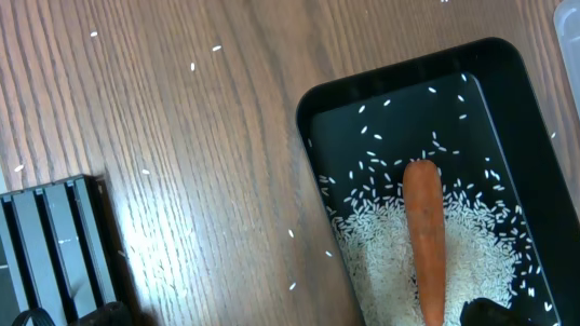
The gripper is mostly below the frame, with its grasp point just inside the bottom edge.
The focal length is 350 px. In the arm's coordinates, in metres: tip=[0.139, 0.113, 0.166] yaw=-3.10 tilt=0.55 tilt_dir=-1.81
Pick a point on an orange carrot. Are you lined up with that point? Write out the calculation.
Orange carrot: pixel (425, 243)
Going straight down, the gripper lands at: (258, 254)
Offset right in the image ~ 0.121 m
Offset up in the image ~ 0.010 m
Image right, in the arm's axes = (cos(yaw), sin(yaw)) = (cos(-3.10), sin(-3.10)) = (-0.999, -0.042)
Image up, in the arm's axes = (-sin(yaw), cos(yaw)) = (0.042, -0.999)
Move = offset right * image right + offset up * image up = 0.121 * (-0.999, -0.042) + 0.010 * (0.042, -0.999) = (-0.120, -0.015) m
New position = tip + move = (0.139, 0.113) + (-0.120, -0.015) = (0.019, 0.098) m
Distance to move = sqrt((-0.120)**2 + (-0.015)**2) = 0.121 m
Lined up (within 0.02 m)? 0.121 >= 0.02, so no
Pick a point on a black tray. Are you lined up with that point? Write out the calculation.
Black tray: pixel (318, 119)
Going straight down, the gripper lands at: (258, 254)
Offset right in the image ~ 0.045 m
Offset up in the image ~ 0.106 m
Image right, in the arm's axes = (cos(yaw), sin(yaw)) = (cos(-3.10), sin(-3.10)) = (-0.999, -0.042)
Image up, in the arm's axes = (-sin(yaw), cos(yaw)) = (0.042, -0.999)
Move = offset right * image right + offset up * image up = 0.045 * (-0.999, -0.042) + 0.106 * (0.042, -0.999) = (-0.041, -0.108) m
New position = tip + move = (0.139, 0.113) + (-0.041, -0.108) = (0.098, 0.005) m
Distance to move = sqrt((-0.041)**2 + (-0.108)**2) = 0.116 m
Lined up (within 0.02 m)? 0.116 >= 0.02, so no
